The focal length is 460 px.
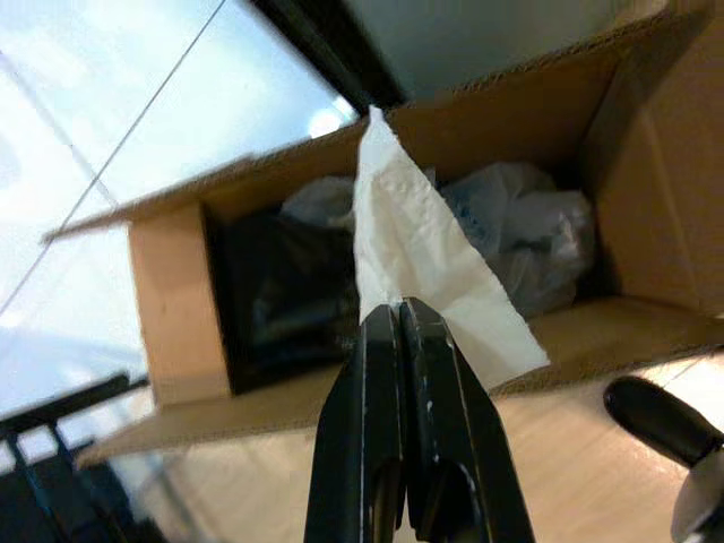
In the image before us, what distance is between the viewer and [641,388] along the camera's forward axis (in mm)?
578

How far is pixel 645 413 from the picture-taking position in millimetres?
566

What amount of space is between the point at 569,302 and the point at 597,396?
214 mm

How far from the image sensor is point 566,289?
45.0 cm

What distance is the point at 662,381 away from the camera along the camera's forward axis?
591 millimetres

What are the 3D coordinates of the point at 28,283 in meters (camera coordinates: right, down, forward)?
(-0.610, 0.022, 0.818)

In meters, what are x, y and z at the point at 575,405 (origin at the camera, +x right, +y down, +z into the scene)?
(0.274, 0.177, 0.599)

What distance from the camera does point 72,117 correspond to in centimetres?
82.0

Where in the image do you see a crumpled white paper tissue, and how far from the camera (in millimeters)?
(419, 260), 124 millimeters

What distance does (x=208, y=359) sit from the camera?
37.3cm

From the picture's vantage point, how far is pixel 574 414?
23.55 inches

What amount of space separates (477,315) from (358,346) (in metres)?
0.051

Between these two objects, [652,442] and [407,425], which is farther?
[652,442]

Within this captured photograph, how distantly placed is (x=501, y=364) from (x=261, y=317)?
0.297 m

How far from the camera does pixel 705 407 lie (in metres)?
0.577

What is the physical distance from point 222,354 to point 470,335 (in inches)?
11.53

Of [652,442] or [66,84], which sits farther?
[66,84]

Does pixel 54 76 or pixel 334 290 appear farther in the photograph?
pixel 54 76
